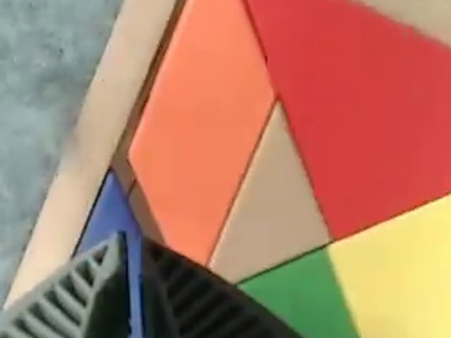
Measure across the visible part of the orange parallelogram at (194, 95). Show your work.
Actual size ≈ 2.7 cm
Opposite edges: (154, 79), (264, 125)
Apparent size = √((264 - 154)² + (125 - 79)²) = 119 px
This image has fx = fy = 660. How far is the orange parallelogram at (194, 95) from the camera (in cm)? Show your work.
Distance from the camera = focal length × actual size / apparent size = 660 × 2.7 / 119 = 15.0 cm
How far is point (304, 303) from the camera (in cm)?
15.9
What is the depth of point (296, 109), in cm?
15.0
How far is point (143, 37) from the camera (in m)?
0.15
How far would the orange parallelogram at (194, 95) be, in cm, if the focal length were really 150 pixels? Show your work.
Distance from the camera = focal length × actual size / apparent size = 150 × 2.7 / 119 = 3.4 cm
